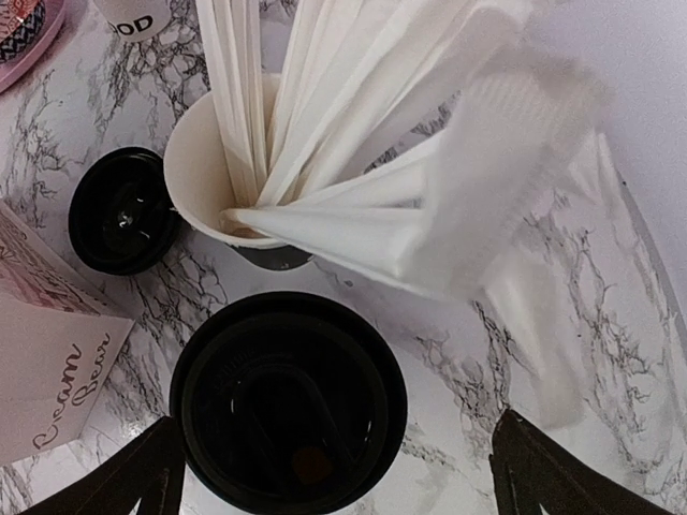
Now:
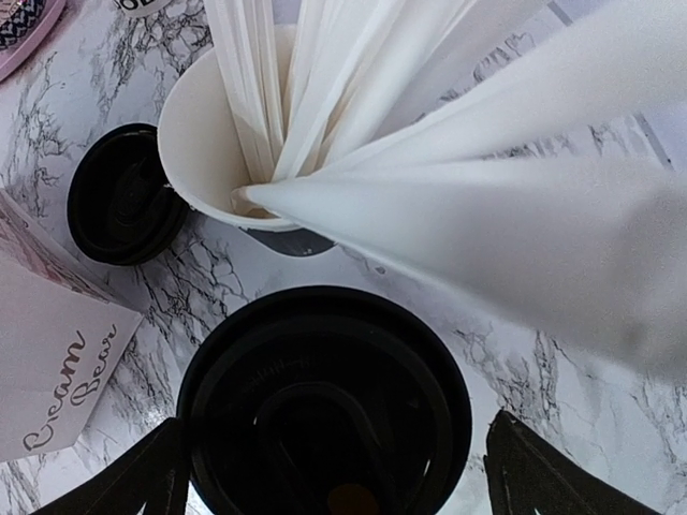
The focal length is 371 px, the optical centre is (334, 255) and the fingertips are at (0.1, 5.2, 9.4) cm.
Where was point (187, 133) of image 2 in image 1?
[187, 164]
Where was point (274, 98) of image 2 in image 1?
[259, 136]
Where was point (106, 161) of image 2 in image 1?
[104, 179]
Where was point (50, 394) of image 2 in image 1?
[54, 400]
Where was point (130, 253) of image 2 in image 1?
[126, 264]
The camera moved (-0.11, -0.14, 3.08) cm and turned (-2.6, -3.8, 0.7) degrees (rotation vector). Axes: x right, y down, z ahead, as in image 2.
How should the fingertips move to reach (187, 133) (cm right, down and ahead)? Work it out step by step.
Match in image 1: (187, 164)
Lens distortion: large, but it mostly cancels out here
Without the rotation = (187, 164) rotated by (2.6, 3.8, -0.7) degrees = (212, 150)
Parallax in x = 212 - 187 = 25 px
Pixels from centre = 212 - 334 = -122 px
Depth = (focal length × move right - pixels from centre × move ahead) / parallax = (371 × (-0.11) - (-122) × 3.08) / 25 = (-40.81 - (-375.76)) / 25 = 334.95 / 25 = 13.4 cm
Right of the camera ≈ -5.9 cm
Down from the camera ≈ -4.8 cm
From the fingertips = (right, down, depth) - fingertips = (-5.9, -4.8, 13.4) - (0.1, 5.2, 9.4) = (-6.0, -10.0, 4.0) cm
Would the fingertips close on that exact spot? no
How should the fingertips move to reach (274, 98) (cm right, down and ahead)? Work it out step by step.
Match in image 1: (259, 136)
Lens distortion: too large to triangulate
Estimated depth ≈ 14.4 cm
Right of the camera ≈ -2.5 cm
Down from the camera ≈ -6.5 cm
From the fingertips = (right, down, depth) - fingertips = (-2.5, -6.5, 14.4) - (0.1, 5.2, 9.4) = (-2.6, -11.7, 5.0) cm
Would the fingertips close on that exact spot? no
